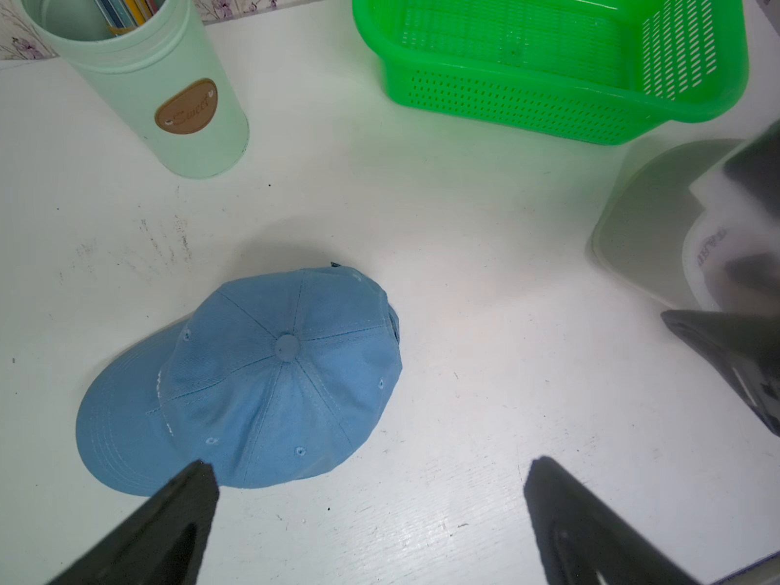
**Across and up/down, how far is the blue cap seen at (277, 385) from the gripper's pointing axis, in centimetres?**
6.2cm left; 6.0cm down

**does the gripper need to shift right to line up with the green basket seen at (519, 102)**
Yes

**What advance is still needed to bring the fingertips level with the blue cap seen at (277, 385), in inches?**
Around 4.0in

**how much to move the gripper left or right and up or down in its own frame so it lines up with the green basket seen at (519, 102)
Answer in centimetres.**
15.3cm right; 9.6cm up

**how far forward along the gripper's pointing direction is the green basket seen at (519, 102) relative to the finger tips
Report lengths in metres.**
Around 0.325m

